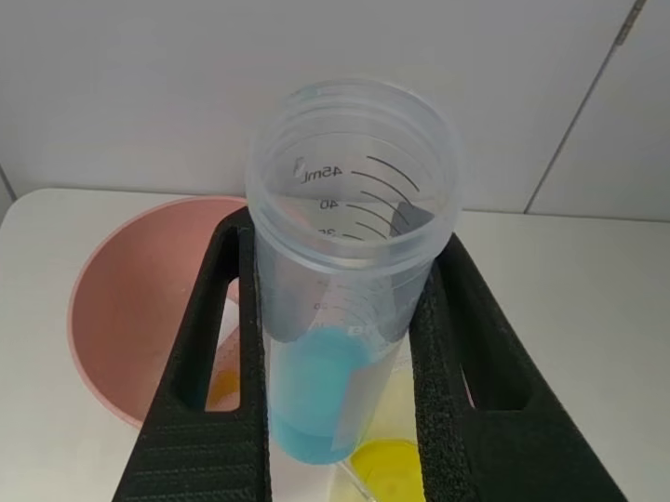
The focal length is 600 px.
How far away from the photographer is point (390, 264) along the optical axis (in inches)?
3.83

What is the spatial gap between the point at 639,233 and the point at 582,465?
0.458 meters

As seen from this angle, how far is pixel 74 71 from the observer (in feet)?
1.186

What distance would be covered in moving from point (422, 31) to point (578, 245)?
218 mm

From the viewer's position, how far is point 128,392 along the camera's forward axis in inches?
13.00

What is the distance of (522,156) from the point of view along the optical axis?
0.431 m

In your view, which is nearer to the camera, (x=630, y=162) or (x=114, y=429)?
(x=114, y=429)

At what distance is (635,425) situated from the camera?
1.287ft

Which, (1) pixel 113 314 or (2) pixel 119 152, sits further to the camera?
(2) pixel 119 152

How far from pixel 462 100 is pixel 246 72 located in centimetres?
13.8

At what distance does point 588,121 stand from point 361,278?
1.167ft

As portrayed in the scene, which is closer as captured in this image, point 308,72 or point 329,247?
point 329,247

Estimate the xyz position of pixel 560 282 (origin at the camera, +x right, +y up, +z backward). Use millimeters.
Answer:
(162, -22, -450)

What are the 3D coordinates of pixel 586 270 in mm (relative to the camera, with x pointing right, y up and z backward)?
(183, -14, -459)

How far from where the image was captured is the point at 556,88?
0.382 meters

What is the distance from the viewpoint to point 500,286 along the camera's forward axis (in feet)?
1.454

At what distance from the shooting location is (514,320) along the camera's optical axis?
16.83 inches
